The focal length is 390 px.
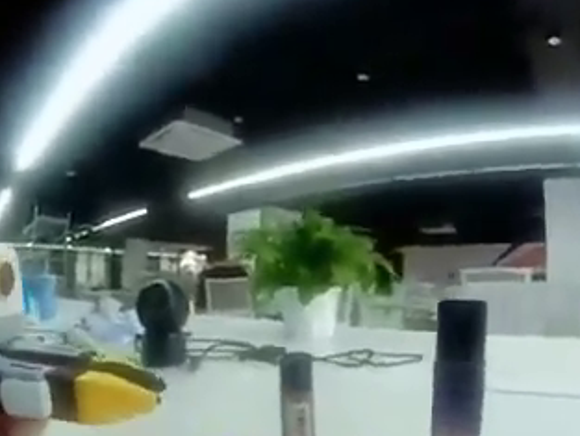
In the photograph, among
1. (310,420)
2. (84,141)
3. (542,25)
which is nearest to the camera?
(310,420)

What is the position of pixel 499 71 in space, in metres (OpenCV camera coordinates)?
(1.586, -1.254, 2.696)

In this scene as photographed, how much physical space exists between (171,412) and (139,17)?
2.884 m

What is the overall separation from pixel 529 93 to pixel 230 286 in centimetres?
327.1

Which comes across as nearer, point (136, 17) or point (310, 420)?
point (310, 420)

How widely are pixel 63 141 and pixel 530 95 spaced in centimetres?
494.4

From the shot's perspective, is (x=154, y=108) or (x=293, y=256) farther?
(x=154, y=108)

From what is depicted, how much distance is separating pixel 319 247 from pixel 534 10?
2.363m

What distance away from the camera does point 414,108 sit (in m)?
3.444

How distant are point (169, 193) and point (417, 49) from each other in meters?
3.953

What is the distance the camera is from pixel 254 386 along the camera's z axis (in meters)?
0.476

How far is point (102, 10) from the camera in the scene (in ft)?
7.627

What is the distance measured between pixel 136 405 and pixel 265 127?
402.1 centimetres

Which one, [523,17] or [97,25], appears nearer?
[523,17]

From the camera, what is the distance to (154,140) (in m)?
4.111

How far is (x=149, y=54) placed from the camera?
2.921m

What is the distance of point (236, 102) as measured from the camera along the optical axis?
3.657 metres

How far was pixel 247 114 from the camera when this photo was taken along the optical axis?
12.613 ft

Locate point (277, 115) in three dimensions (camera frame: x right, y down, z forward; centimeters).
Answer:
(-15.7, -101.3, 384.0)

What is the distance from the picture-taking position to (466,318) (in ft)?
0.634

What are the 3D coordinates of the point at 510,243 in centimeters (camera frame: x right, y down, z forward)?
(272.2, 26.3, 434.4)

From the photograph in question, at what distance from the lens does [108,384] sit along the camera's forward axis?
18.9cm

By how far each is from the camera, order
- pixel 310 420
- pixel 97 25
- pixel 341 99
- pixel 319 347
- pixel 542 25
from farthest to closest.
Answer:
pixel 341 99
pixel 97 25
pixel 542 25
pixel 319 347
pixel 310 420
